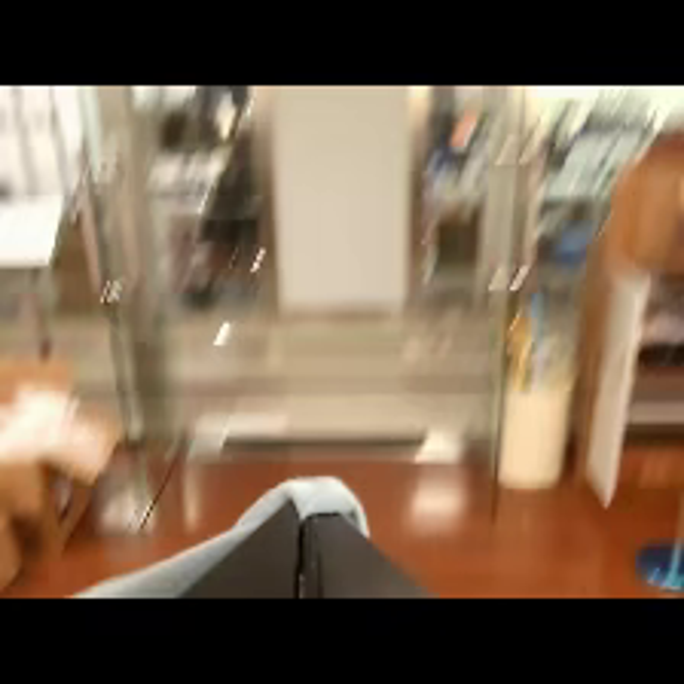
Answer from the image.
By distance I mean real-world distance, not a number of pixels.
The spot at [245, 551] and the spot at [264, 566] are 0.4 inches apart.
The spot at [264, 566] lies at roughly 5.7 inches from the camera.
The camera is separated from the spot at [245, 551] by 6.1 inches.
